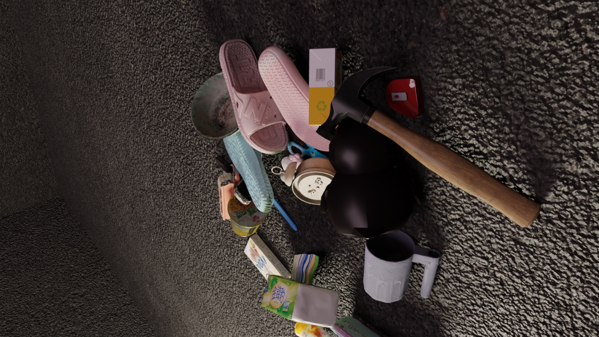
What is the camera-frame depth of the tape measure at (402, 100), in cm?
63.2
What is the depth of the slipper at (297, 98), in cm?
77.0
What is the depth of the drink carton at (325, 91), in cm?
68.1
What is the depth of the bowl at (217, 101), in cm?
91.6
